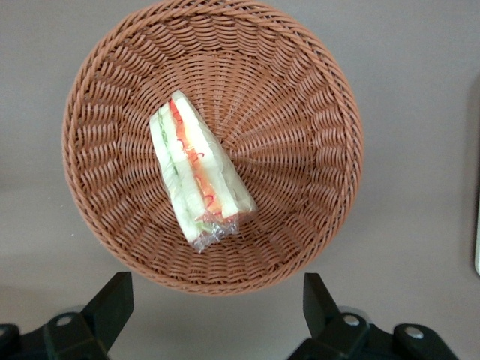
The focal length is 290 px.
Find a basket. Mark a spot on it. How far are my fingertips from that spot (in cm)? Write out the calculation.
Where the fingertips would meet: at (220, 277), depth: about 16.3 cm
Basket: at (316, 97), depth: about 28.6 cm
Ahead = object depth - fingertip depth = 28.6 - 16.3 = 12.3 cm
Right of the fingertips: about 8.5 cm
Down from the fingertips: about -13.7 cm
Straight-line distance = sqrt(ahead^2 + right^2 + down^2) = sqrt(12.3^2 + 8.5^2 + (-13.7)^2) = 20.3 cm
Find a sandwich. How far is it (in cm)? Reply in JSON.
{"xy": [196, 173], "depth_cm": 23.7}
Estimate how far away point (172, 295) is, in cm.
38.1
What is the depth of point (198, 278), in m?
0.322
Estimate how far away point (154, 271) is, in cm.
31.5
